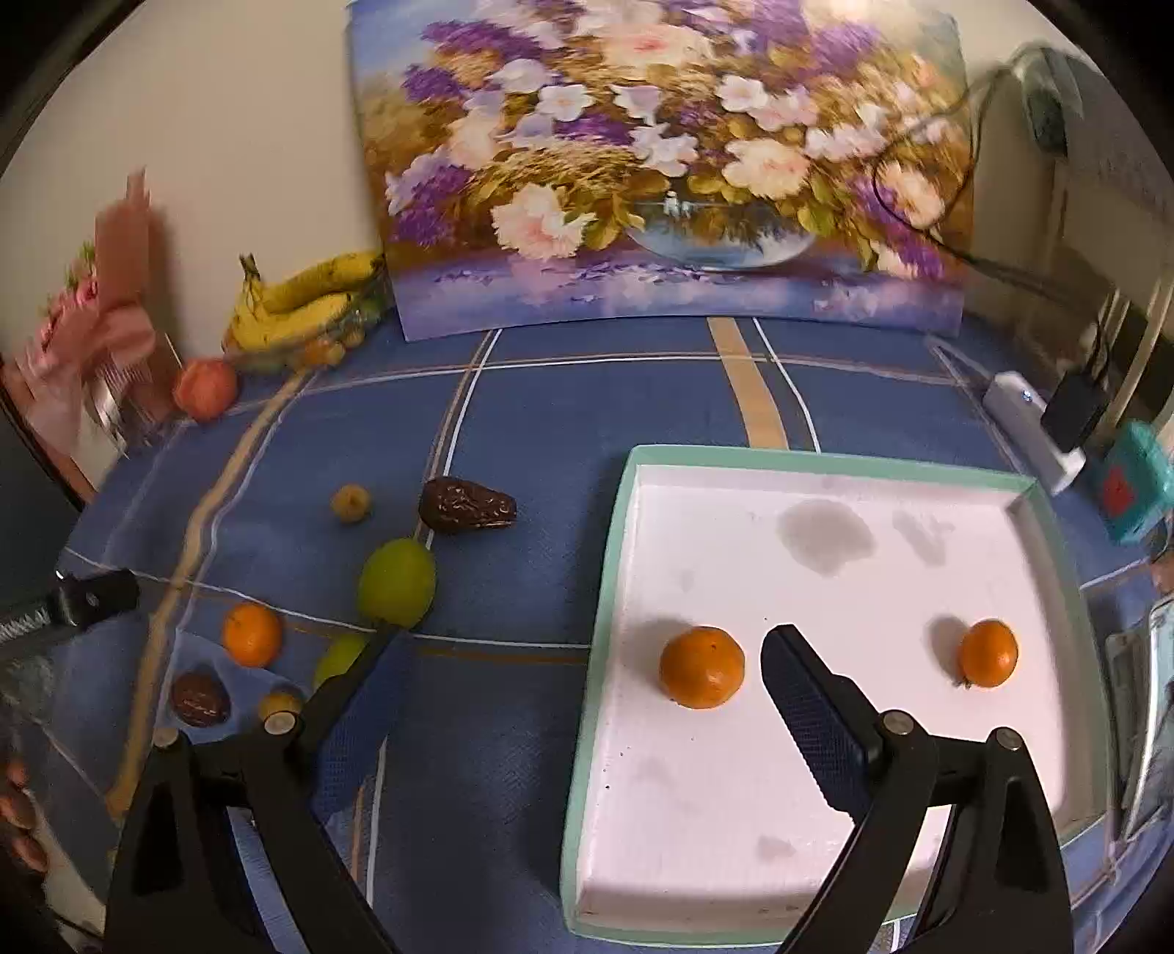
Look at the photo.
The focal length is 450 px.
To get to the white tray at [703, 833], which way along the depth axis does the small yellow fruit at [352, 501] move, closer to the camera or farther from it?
closer
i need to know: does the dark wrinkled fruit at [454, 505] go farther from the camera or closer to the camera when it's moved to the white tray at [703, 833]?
closer
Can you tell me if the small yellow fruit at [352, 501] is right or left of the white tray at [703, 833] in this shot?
left
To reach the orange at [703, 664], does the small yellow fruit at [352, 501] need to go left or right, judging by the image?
right
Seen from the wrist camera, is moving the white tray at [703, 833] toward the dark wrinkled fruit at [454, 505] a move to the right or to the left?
left
